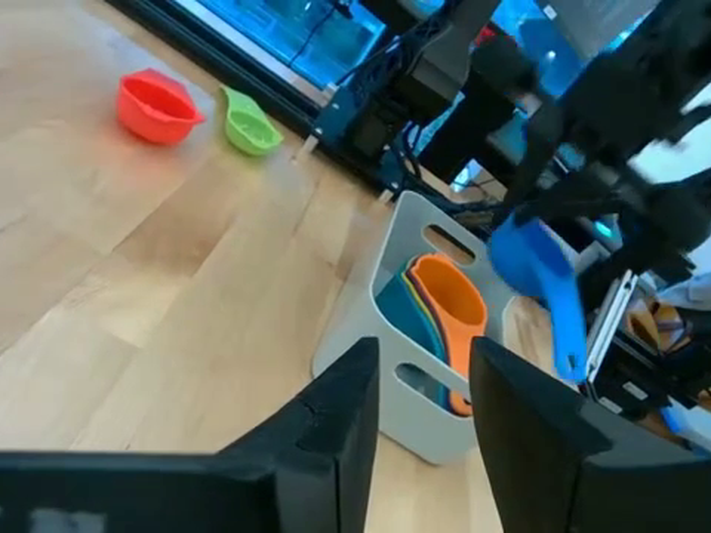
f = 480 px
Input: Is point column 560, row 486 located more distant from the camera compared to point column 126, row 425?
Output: Nope.
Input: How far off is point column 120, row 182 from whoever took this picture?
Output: 34.1 cm.
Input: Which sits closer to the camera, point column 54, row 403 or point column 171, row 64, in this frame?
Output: Point column 54, row 403.
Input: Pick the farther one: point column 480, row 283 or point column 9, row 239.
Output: Point column 480, row 283.
